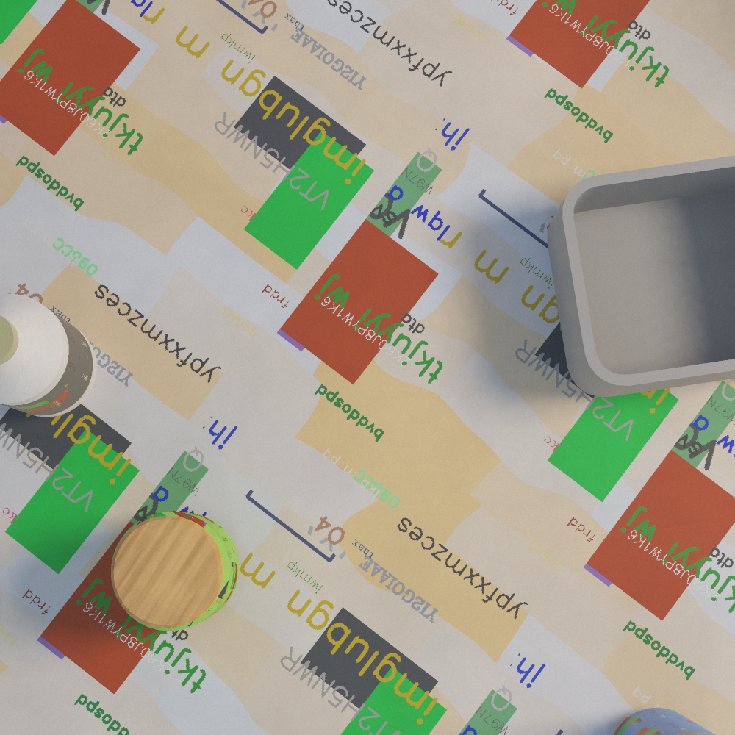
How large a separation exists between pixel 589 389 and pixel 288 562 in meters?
0.24

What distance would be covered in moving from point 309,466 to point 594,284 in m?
0.24

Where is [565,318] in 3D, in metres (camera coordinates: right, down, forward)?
(0.135, -0.033, 1.017)

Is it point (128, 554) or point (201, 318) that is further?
point (201, 318)

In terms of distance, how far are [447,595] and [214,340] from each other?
23.9cm

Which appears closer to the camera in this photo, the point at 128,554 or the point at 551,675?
the point at 128,554

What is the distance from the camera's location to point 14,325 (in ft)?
2.94

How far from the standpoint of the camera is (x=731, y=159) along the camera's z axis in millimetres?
973

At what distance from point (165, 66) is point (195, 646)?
40.9cm

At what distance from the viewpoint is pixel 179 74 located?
1.06 metres

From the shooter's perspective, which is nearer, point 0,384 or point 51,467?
point 0,384

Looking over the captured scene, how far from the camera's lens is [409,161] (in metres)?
1.06

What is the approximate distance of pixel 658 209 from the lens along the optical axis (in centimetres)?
105.0

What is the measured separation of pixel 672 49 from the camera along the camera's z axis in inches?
41.96

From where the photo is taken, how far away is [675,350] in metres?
1.04

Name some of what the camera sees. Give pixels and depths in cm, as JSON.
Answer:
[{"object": "jar", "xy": [174, 569], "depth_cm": 92.6}]

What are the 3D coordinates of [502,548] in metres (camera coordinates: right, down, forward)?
(0.093, 0.125, 1.028)

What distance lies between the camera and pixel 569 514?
1.03 meters
